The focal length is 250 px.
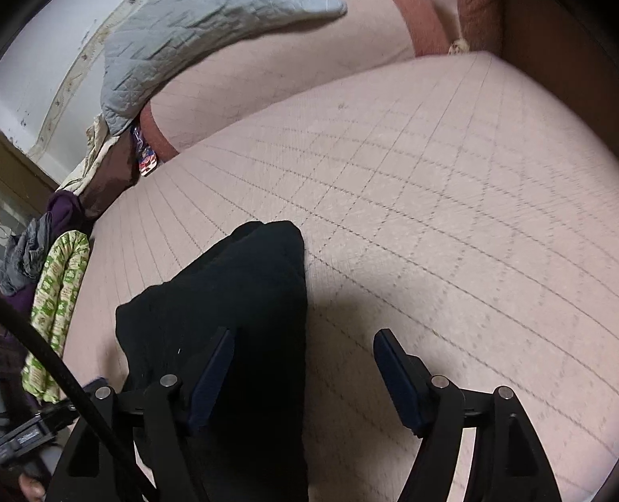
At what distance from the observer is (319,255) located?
0.196m

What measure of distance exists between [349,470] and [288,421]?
52mm

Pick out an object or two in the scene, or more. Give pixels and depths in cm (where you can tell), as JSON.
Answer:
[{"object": "grey quilted pillow", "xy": [186, 36]}, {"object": "green patterned cloth", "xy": [58, 298]}, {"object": "pants", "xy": [243, 294]}, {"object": "pink bolster", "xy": [266, 75], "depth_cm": 40.9}]

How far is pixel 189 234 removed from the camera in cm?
29.2

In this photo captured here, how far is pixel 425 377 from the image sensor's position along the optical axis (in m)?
0.072

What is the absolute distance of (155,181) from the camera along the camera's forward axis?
1.583 ft

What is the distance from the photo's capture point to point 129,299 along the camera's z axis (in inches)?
11.35

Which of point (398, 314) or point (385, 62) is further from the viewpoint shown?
point (385, 62)

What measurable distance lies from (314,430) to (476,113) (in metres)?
0.344

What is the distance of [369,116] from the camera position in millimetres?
269

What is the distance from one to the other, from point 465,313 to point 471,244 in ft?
0.164

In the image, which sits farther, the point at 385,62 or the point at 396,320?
the point at 385,62

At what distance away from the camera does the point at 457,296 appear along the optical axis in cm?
13.4

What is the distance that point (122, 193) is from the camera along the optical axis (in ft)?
1.880

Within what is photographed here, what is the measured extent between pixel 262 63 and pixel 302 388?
21.52 inches

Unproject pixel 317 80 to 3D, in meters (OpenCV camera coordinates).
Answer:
(0.019, -0.351, 0.415)

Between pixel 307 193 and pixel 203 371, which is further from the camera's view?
pixel 307 193

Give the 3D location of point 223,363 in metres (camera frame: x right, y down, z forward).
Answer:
(-0.038, 0.049, 0.095)
